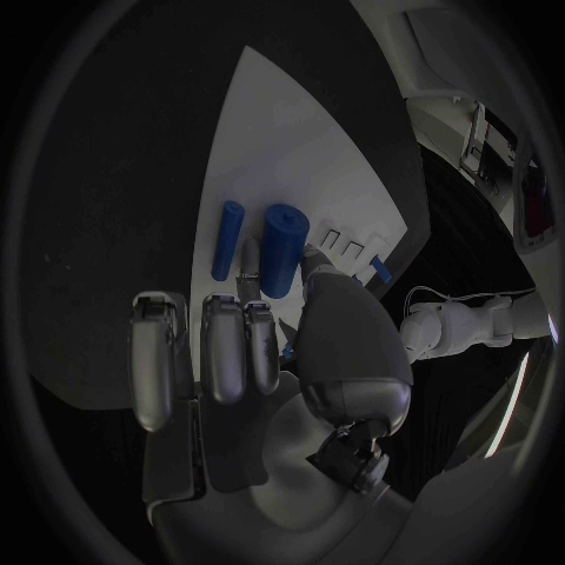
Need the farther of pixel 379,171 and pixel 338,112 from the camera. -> Pixel 379,171
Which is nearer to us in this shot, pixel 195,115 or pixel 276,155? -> Pixel 195,115
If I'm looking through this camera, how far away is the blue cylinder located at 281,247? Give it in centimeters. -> 10.9 cm
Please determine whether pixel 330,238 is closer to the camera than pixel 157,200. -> No
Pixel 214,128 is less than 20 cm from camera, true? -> Yes
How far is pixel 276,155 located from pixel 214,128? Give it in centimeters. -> 4.1 cm
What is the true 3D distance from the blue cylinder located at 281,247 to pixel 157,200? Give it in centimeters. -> 8.7 cm
